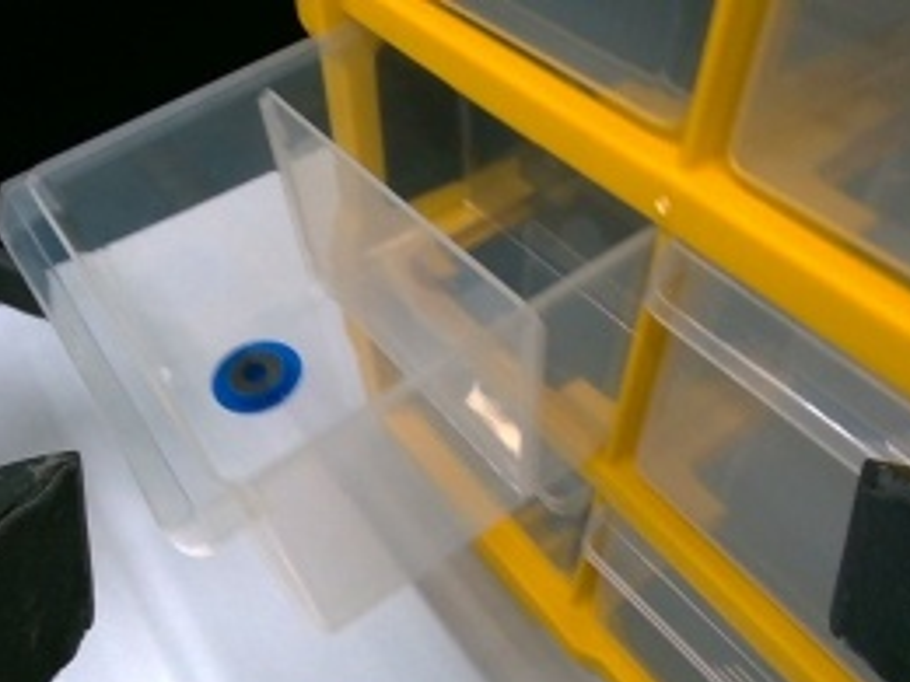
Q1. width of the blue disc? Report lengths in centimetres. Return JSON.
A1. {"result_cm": 2.7}

